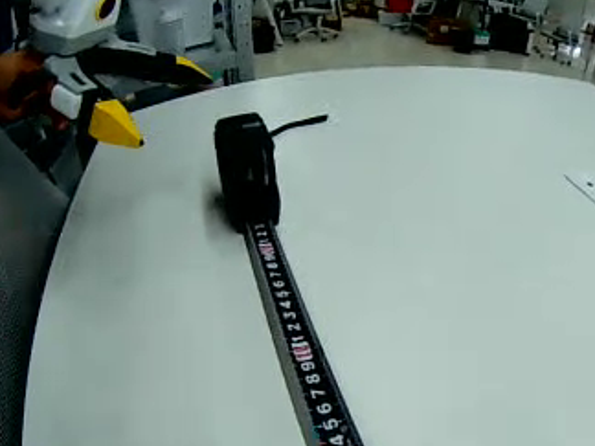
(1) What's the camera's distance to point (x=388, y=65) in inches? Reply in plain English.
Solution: The distance between the lens and point (x=388, y=65) is 133 inches.
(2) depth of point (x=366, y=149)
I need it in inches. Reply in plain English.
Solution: The distance between the camera and point (x=366, y=149) comes out to 17 inches.
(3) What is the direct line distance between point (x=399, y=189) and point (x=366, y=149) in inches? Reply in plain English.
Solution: The Euclidean distance from point (x=399, y=189) to point (x=366, y=149) measures 4 inches.
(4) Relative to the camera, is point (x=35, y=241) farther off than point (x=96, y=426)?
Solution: Yes.
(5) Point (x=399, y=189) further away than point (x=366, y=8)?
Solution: No.
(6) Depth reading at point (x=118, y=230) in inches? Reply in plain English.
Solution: Point (x=118, y=230) lies at roughly 14 inches from the camera.
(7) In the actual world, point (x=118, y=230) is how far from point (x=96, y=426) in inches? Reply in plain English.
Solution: The segment joining point (x=118, y=230) and point (x=96, y=426) has a length of 8 inches.
